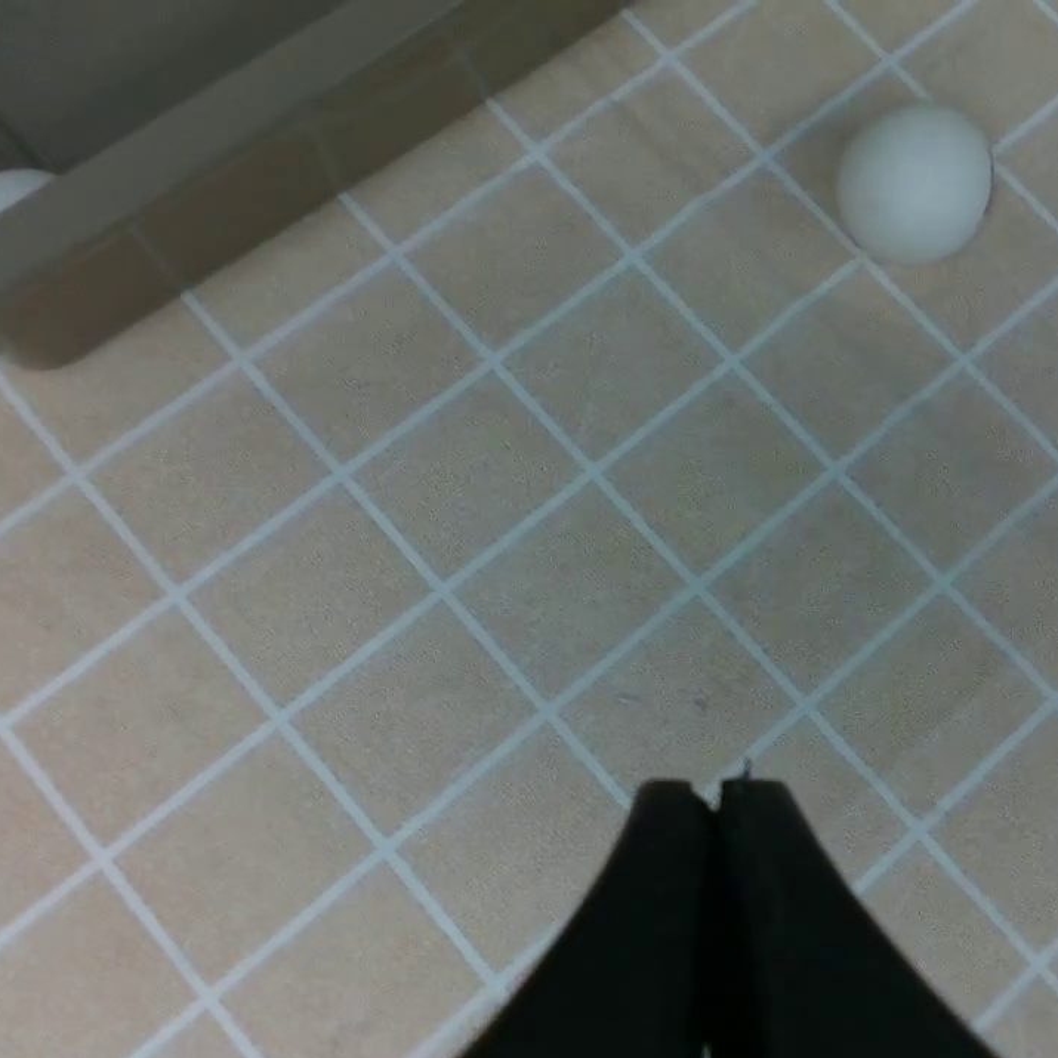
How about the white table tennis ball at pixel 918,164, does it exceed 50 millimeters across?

nope

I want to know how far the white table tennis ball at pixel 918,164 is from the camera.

329 millimeters

